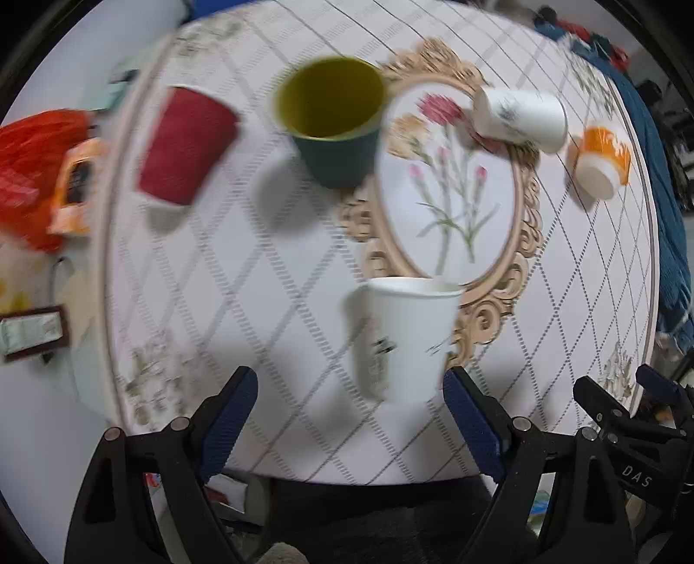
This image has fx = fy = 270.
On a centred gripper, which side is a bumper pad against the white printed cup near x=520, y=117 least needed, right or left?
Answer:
Left
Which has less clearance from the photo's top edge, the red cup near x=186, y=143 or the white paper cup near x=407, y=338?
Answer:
The red cup
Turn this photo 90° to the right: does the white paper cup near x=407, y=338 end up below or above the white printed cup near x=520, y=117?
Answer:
Above
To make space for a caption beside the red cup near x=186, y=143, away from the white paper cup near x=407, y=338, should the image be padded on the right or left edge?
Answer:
Left
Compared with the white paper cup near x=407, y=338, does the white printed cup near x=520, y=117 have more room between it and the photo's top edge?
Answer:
No
